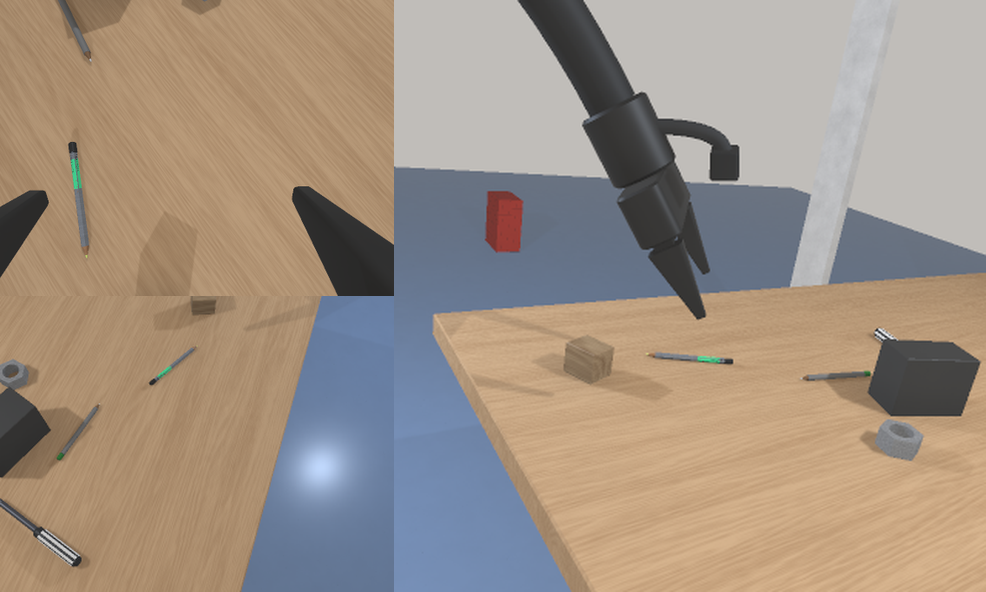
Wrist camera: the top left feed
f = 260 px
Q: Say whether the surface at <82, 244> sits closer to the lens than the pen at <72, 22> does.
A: Yes.
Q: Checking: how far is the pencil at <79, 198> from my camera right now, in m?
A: 0.231 m.
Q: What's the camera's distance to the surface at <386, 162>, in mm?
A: Approximately 232 mm.
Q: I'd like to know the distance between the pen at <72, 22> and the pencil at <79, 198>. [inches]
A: Close to 6.9 in.
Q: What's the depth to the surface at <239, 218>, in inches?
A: That's 9.0 in.
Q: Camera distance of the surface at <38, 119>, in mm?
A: Looks like 254 mm.
